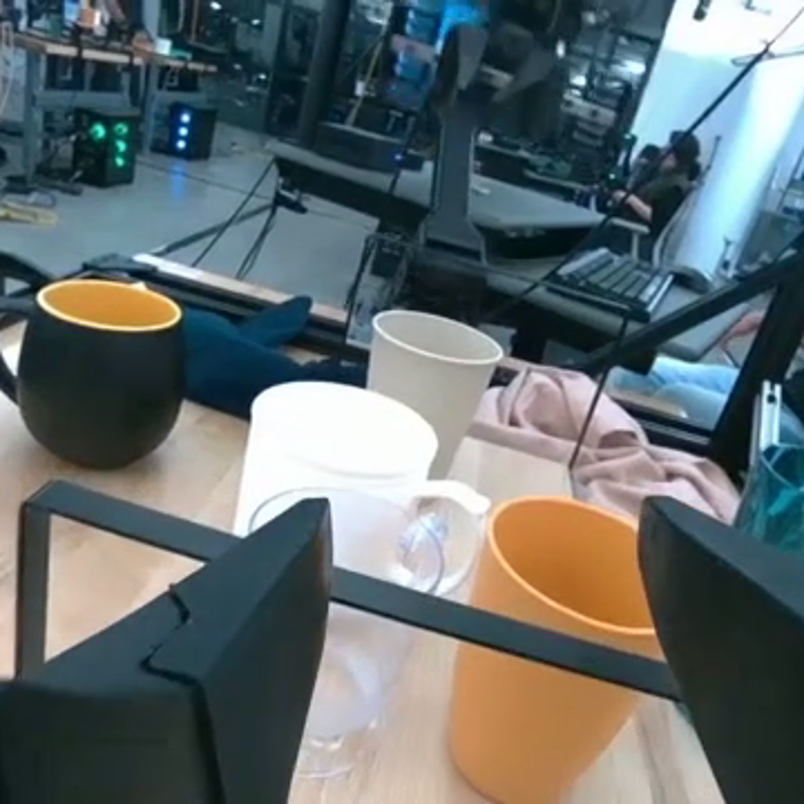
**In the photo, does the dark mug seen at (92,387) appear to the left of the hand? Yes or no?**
yes

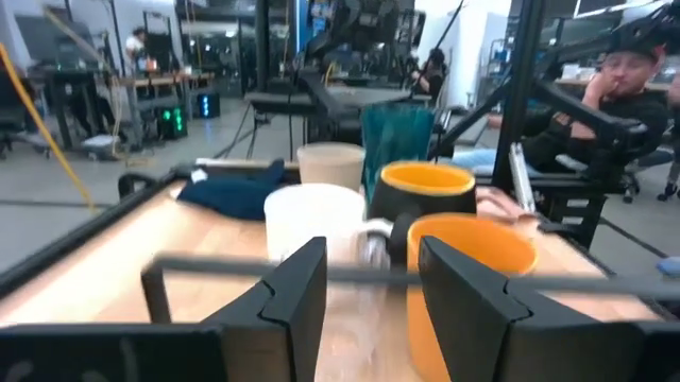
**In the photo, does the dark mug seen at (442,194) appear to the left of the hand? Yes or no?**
no

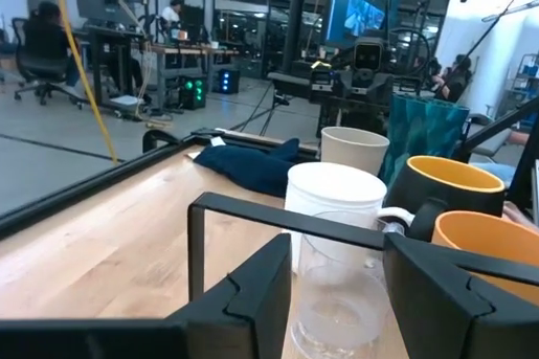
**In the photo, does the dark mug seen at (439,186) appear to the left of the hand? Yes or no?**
no

